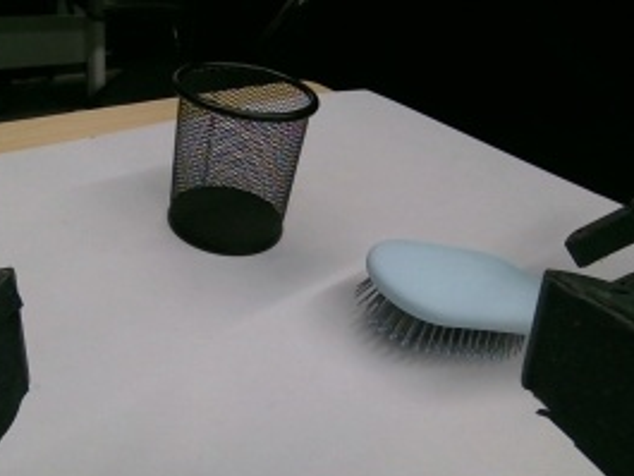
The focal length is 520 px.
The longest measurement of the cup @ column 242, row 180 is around thirteen centimetres.
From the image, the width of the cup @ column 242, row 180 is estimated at eight centimetres.
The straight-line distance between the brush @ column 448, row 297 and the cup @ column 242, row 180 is thirteen centimetres.
